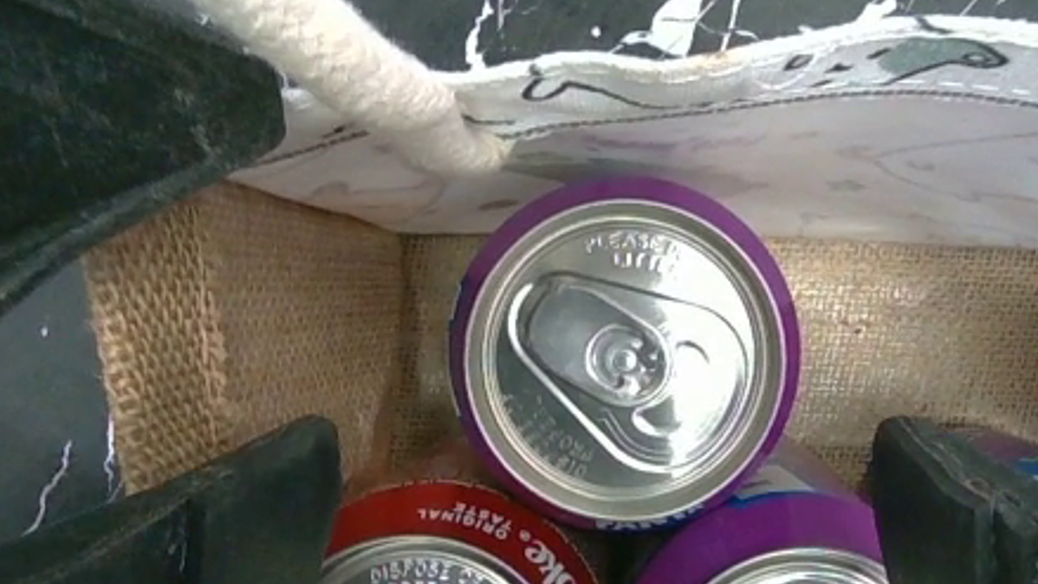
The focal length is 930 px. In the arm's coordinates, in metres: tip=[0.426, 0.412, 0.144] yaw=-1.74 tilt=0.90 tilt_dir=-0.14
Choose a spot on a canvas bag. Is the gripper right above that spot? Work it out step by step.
Canvas bag: pixel (994, 258)
Going straight down, the gripper lands at: (608, 428)
Offset right in the image ≈ 0.105 m
Offset up in the image ≈ 0.039 m
Image right, in the arm's axes = (cos(yaw), sin(yaw)) = (cos(-1.74), sin(-1.74)) = (-0.168, -0.986)
Image up, in the arm's axes = (-sin(yaw), cos(yaw)) = (0.986, -0.168)
Move = offset right × image right + offset up × image up = 0.105 × (-0.168, -0.986) + 0.039 × (0.986, -0.168) = (0.021, -0.110) m
New position = tip + move = (0.426, 0.412) + (0.021, -0.110) = (0.447, 0.302) m
Length of the move = √(0.021² + (-0.110)²) = 0.112 m
Lined up (within 0.02 m)? 0.112 ≥ 0.02, so no
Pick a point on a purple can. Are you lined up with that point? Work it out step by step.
Purple can: pixel (625, 344)
Going straight down, the gripper lands at: (608, 428)
Offset right in the image ≈ 0.003 m
Offset up in the image ≈ 0.015 m
Image right, in the arm's axes = (cos(yaw), sin(yaw)) = (cos(-1.74), sin(-1.74)) = (-0.168, -0.986)
Image up, in the arm's axes = (-sin(yaw), cos(yaw)) = (0.986, -0.168)
Move = offset right × image right + offset up × image up = 0.003 × (-0.168, -0.986) + 0.015 × (0.986, -0.168) = (0.014, -0.005) m
New position = tip + move = (0.426, 0.412) + (0.014, -0.005) = (0.440, 0.407) m
Length of the move = √(0.014² + (-0.005)²) = 0.015 m
Lined up (within 0.02 m)? 0.015 < 0.02, so yes
